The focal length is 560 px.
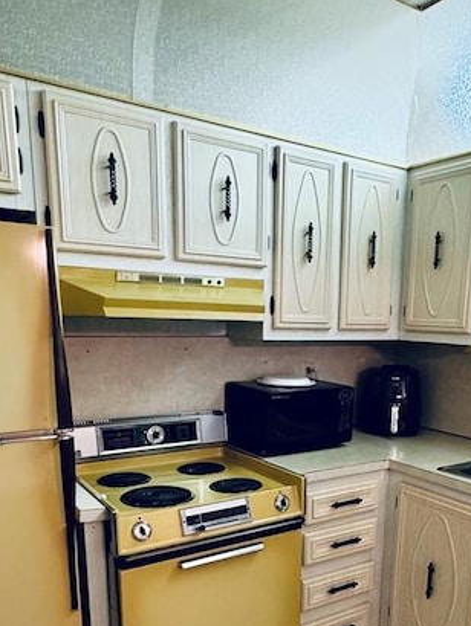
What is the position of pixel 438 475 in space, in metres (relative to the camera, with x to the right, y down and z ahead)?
(0.80, 0.64, 2.06)

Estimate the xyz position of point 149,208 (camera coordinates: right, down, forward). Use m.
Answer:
(-0.28, -0.32, 2.10)

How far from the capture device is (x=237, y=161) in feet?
7.47

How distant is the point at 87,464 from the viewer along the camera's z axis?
221 cm

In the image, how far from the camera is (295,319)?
7.82 feet

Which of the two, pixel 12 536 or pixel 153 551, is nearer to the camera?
pixel 12 536

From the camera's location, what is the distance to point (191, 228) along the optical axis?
7.13 feet

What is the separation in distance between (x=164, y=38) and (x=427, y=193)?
1.20 m

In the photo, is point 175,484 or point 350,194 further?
point 350,194

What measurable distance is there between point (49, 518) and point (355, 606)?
4.73 feet

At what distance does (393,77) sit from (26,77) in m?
1.61

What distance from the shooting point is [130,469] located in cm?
225

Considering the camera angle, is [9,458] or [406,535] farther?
[406,535]

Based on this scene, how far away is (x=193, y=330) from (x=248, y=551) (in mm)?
997

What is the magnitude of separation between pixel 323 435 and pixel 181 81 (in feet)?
4.80

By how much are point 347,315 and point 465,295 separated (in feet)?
1.65

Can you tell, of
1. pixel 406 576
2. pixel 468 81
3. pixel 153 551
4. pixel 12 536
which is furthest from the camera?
pixel 468 81

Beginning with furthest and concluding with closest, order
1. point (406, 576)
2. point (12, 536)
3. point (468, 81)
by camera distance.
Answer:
1. point (468, 81)
2. point (406, 576)
3. point (12, 536)

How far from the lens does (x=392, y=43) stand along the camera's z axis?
2688 millimetres

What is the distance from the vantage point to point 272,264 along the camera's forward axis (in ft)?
7.73

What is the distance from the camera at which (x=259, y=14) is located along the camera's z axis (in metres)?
2.37

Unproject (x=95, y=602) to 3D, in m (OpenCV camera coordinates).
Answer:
(-0.45, 0.93, 1.69)

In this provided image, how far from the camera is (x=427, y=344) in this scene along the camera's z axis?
286cm
